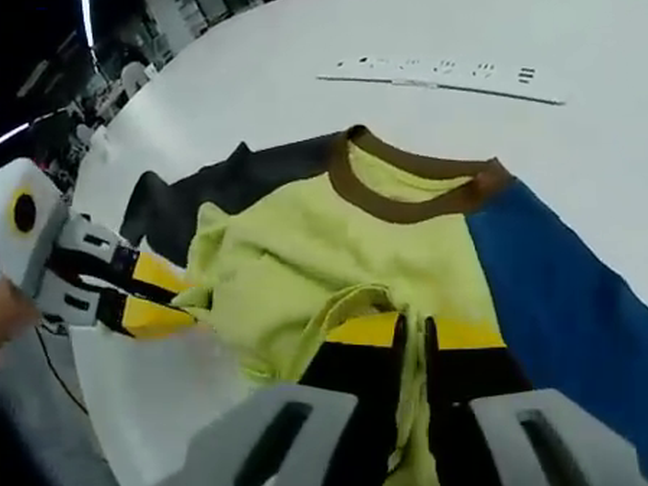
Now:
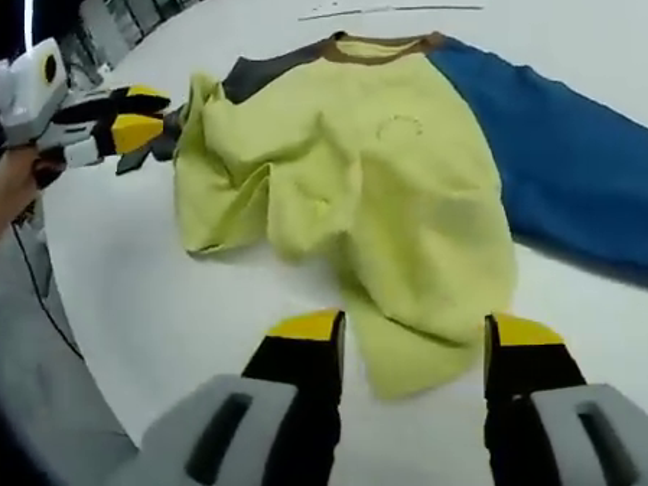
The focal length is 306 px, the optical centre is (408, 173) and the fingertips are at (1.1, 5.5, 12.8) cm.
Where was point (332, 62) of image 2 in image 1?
[336, 193]
